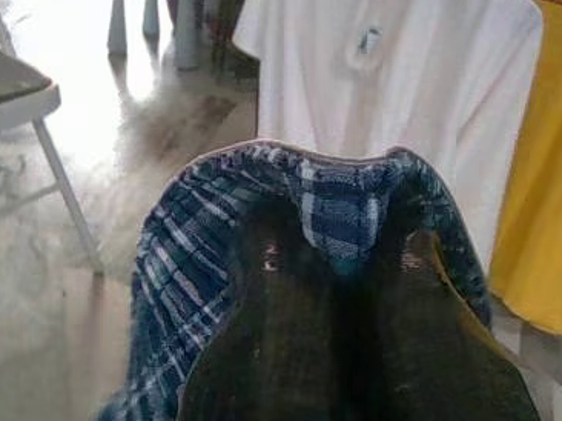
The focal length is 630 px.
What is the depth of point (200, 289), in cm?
11.8
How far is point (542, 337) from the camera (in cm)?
118.2
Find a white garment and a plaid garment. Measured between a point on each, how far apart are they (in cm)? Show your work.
White garment: pixel (381, 59), depth ≈ 82.0 cm
Plaid garment: pixel (189, 263), depth ≈ 11.9 cm
Offset across the image ≈ 24.3 cm
Depth offset = 82.0 - 11.9 = 70.1 cm
Total distance = sqrt(offset across the image^2 + depth offset^2) = sqrt(24.3^2 + 70.1^2) = 74.2 cm
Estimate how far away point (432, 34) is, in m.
0.775
